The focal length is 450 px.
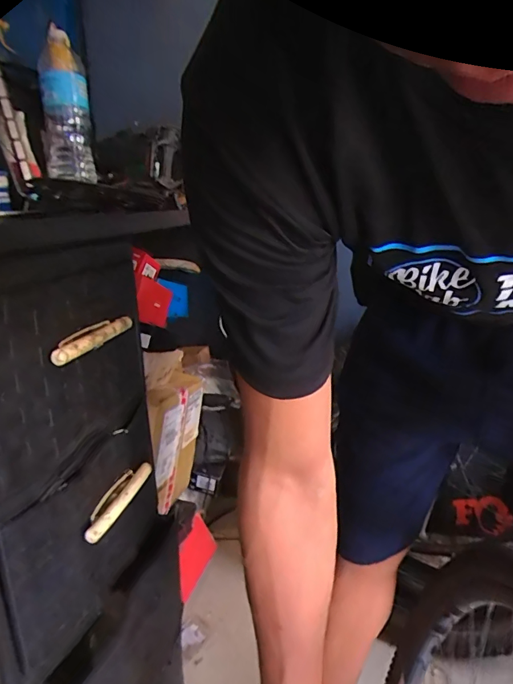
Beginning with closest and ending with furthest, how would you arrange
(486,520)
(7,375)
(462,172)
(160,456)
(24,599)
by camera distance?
(462,172)
(7,375)
(24,599)
(160,456)
(486,520)

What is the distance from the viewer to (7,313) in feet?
1.277

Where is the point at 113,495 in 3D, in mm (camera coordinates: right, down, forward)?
(-174, 188, 553)

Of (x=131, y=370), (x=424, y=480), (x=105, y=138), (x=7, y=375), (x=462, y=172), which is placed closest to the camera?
(x=462, y=172)

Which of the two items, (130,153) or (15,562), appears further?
(130,153)

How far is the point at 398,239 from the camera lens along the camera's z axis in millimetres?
270

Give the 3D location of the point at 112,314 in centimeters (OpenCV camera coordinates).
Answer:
(-17.7, -3.3, 55.6)

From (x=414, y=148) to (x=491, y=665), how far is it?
3.496 ft

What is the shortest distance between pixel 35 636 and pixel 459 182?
1.787ft

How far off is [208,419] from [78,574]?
24.92 inches

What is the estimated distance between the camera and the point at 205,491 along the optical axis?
1.131 metres

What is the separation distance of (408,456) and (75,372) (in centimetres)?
39.9

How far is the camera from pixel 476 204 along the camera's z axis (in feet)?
0.733

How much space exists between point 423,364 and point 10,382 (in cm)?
43.8

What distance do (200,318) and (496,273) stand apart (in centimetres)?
104.5

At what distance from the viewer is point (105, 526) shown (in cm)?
50.5

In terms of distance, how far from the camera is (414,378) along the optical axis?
54.1cm

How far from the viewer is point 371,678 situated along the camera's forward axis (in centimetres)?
69.2

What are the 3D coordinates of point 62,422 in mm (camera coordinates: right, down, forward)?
(-203, 84, 474)

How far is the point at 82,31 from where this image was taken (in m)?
1.113

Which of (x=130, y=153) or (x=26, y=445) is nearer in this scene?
(x=26, y=445)

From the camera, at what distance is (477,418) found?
51.5 centimetres

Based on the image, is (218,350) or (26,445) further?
(218,350)
